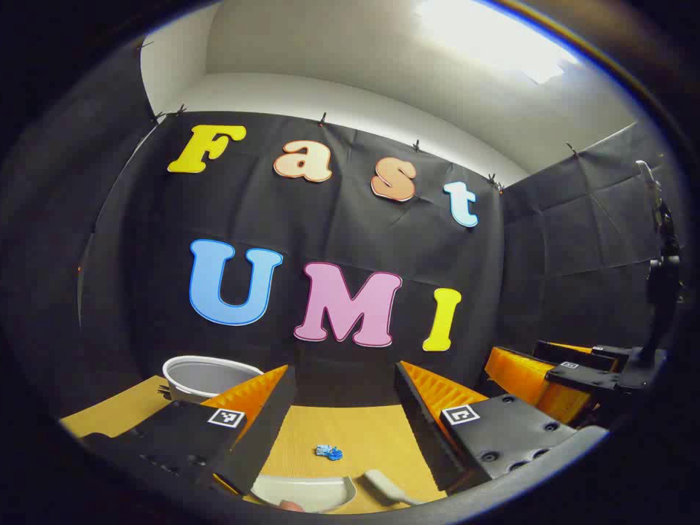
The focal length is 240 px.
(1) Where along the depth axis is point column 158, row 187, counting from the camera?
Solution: 469 mm
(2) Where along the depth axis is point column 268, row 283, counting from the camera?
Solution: 519 mm
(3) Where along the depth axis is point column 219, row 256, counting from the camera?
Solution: 497 mm
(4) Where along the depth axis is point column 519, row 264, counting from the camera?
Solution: 636 mm
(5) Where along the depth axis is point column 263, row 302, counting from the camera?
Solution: 512 mm
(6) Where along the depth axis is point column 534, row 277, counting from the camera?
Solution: 600 mm
